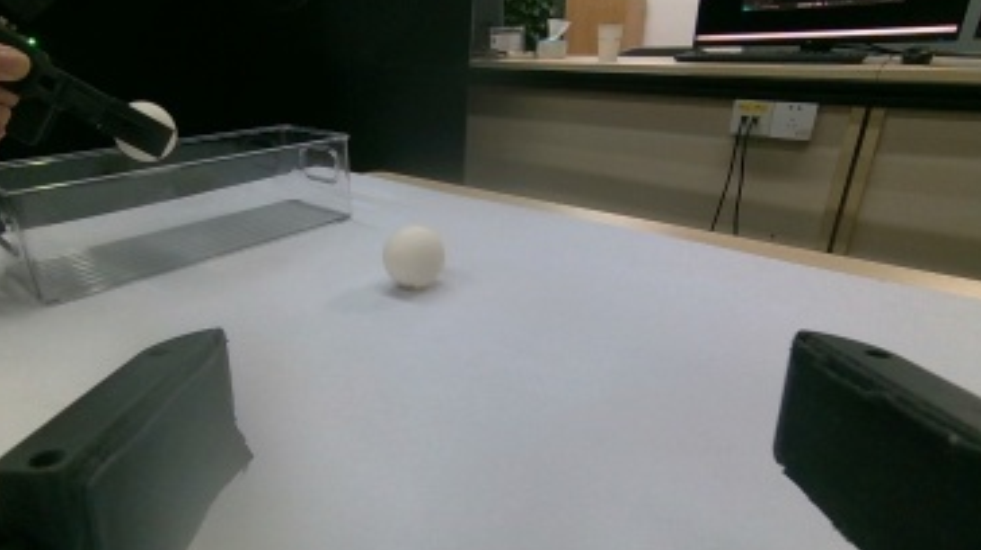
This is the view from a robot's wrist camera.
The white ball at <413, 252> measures 37 mm across.
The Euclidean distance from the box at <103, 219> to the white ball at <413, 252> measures 199 mm.
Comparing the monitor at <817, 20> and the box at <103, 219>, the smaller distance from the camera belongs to the box.
